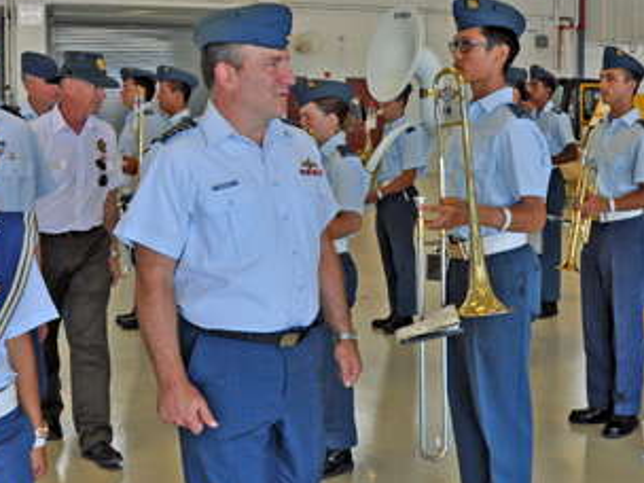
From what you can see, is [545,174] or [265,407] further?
[545,174]

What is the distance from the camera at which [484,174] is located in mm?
3693

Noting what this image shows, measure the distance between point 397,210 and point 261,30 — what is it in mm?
5538

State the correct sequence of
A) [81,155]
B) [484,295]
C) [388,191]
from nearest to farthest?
[484,295]
[81,155]
[388,191]

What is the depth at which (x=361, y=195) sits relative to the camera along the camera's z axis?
17.3ft

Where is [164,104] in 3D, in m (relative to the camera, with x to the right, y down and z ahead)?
(-1.18, -1.03, 8.04)

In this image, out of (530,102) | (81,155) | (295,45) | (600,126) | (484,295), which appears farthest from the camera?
(295,45)

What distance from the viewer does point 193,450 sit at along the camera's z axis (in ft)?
8.87

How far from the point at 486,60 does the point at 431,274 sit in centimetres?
98

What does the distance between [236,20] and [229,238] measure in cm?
55

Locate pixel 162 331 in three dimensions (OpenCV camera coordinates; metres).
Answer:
(-0.39, 0.22, 2.60)

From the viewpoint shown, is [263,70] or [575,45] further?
[575,45]

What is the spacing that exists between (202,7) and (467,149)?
55.0 feet

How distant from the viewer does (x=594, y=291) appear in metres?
5.57

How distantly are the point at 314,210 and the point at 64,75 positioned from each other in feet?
9.24

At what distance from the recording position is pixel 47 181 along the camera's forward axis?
14.0 feet

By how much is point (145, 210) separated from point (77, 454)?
291 cm

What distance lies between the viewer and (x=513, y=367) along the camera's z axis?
363cm

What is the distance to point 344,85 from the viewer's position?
17.6 ft

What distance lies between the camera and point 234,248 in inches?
104

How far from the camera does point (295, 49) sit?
2033 cm

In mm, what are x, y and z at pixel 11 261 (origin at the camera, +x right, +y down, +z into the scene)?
(-717, 48, 2497)

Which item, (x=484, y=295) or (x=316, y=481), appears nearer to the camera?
(x=316, y=481)
